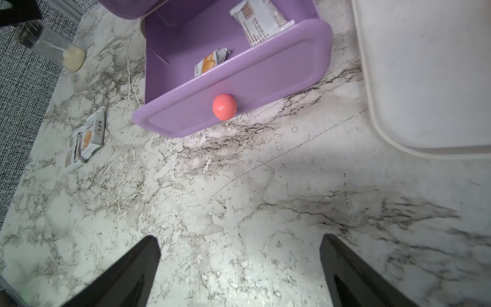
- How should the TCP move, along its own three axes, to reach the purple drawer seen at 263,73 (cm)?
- The move is 1.9 cm to the right, 7.6 cm up and 9.4 cm forward.
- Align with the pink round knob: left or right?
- It's left for the pink round knob.
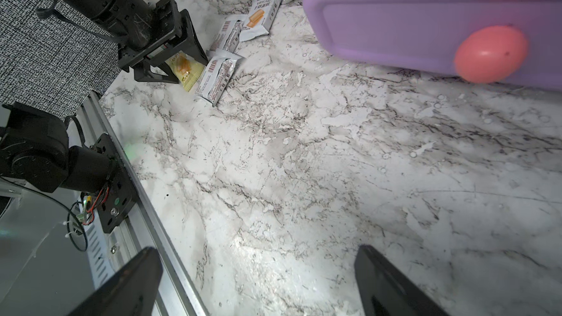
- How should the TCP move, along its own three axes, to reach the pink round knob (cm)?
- The move is 10.4 cm to the right, 7.7 cm up and 4.0 cm forward.
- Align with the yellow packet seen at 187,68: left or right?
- It's left for the yellow packet seen at 187,68.
